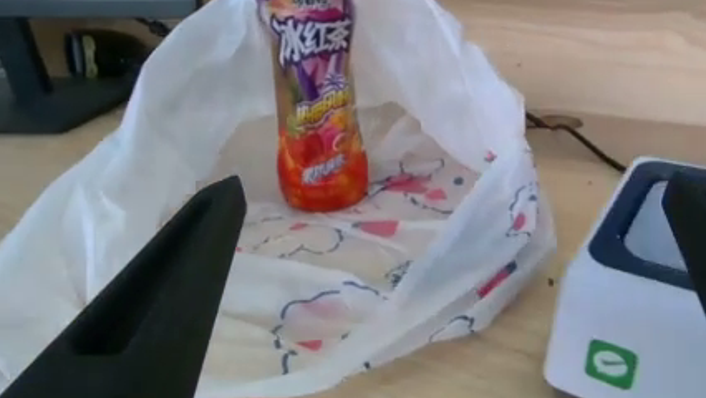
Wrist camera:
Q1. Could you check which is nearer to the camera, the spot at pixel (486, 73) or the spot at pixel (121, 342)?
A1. The spot at pixel (121, 342) is closest.

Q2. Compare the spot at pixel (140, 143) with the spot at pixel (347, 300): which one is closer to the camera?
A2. The spot at pixel (347, 300) is closer to the camera.

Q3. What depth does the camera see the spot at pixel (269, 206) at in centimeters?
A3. Maybe 39.7 cm.

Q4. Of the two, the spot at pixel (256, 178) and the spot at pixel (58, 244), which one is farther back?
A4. That would be the spot at pixel (256, 178).

